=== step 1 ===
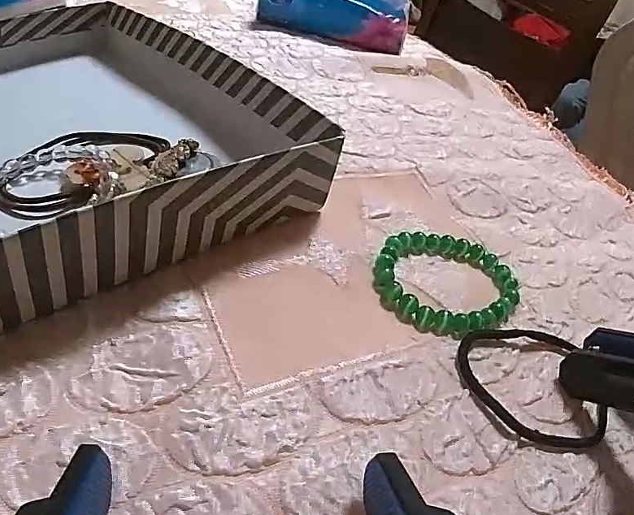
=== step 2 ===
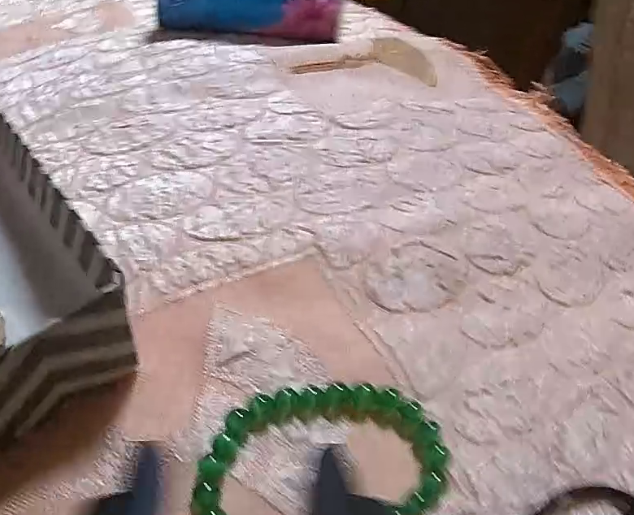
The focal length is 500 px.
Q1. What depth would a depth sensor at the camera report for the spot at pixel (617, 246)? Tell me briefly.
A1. That's 21.8 centimeters.

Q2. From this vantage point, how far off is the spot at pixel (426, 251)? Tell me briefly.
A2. 18.9 centimeters or so.

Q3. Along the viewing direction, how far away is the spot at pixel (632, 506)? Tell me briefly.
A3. About 12.4 centimeters.

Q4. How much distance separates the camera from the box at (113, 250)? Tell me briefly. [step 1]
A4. That's 14.3 centimeters.

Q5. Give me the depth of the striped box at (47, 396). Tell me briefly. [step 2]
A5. Somewhere near 11.0 centimeters.

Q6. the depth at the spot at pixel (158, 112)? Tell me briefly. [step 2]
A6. About 24.4 centimeters from the camera.

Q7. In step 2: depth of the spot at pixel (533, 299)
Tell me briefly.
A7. The spot at pixel (533, 299) sits about 18.0 centimeters away.

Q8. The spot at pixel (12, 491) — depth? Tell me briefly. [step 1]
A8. Approximately 9.7 centimeters.

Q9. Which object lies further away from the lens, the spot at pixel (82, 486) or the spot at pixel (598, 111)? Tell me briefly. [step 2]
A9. The spot at pixel (598, 111) sits farther back.

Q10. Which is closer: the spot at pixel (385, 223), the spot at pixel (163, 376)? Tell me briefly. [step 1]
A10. The nearer one is the spot at pixel (163, 376).

